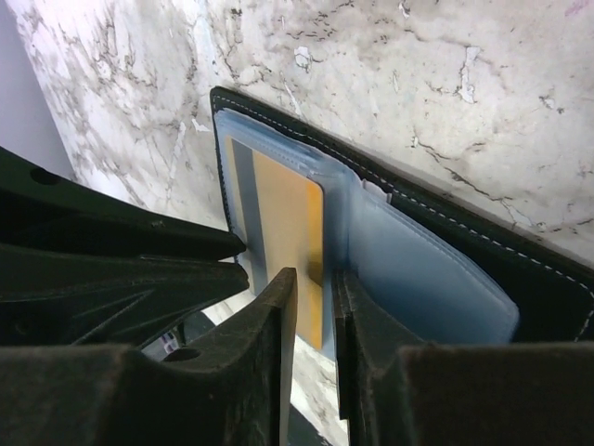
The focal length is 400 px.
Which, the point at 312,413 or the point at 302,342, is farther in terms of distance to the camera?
the point at 312,413

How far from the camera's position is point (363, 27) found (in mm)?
104

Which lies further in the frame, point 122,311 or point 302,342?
point 302,342

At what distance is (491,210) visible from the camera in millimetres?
94

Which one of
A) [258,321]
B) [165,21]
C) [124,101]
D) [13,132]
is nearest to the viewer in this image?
[258,321]

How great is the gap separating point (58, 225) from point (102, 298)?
1.28 inches

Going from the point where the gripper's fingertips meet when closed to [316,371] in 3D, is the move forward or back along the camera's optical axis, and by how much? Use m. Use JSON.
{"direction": "forward", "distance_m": 0.063}

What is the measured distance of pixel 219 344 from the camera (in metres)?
0.08

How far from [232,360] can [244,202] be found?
0.11 m

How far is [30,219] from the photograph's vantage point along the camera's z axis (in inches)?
6.06

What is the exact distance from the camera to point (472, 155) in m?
0.09

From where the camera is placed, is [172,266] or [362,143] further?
[172,266]

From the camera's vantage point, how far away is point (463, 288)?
0.10 meters

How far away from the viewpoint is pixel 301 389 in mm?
241

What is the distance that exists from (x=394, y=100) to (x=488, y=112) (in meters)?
0.03

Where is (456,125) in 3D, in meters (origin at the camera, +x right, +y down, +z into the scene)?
(0.038, -0.023, 0.093)

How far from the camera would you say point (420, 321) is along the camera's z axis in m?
0.12

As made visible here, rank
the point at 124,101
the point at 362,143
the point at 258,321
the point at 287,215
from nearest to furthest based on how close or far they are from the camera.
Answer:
the point at 258,321 → the point at 362,143 → the point at 287,215 → the point at 124,101

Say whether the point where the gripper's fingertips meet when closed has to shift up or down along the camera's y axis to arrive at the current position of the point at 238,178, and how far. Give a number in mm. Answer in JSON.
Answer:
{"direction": "up", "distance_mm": 37}

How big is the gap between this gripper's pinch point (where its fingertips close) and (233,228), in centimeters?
5.5

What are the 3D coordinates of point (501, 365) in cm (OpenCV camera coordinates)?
(1.7, 1.2, 3.1)

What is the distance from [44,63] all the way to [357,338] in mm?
547

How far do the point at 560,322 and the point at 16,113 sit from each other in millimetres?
705

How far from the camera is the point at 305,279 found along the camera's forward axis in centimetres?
15.3

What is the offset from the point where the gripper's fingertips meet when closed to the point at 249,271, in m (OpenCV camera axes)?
(-0.029, 0.004, 0.043)

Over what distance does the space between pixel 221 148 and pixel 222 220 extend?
77 mm

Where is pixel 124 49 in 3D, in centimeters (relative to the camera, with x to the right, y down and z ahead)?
(-10.4, -10.5, 25.5)
